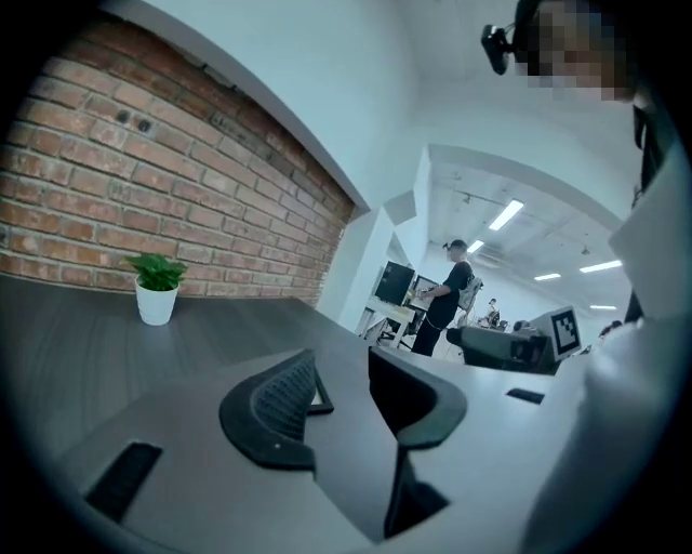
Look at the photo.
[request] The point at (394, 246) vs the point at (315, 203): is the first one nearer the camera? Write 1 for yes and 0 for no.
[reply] 0
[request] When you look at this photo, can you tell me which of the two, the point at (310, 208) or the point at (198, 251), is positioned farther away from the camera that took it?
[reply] point at (310, 208)
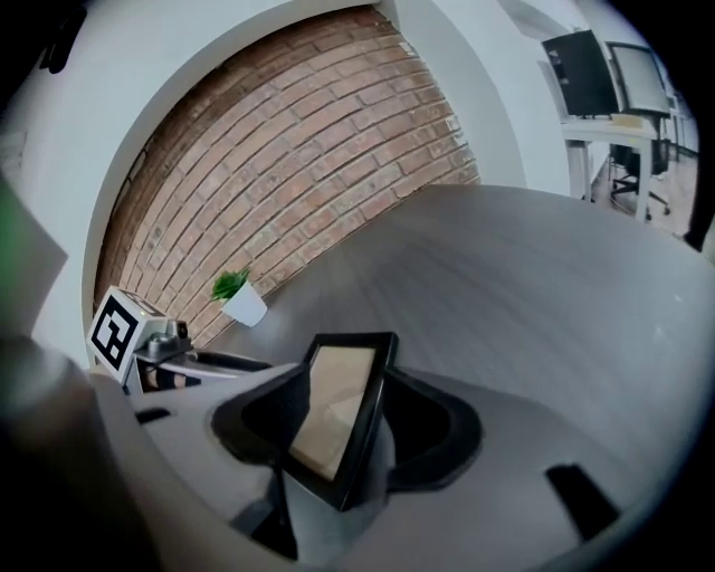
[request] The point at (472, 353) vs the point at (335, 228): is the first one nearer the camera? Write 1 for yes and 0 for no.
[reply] 1
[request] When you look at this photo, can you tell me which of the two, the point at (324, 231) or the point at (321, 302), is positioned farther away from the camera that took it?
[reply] point at (324, 231)
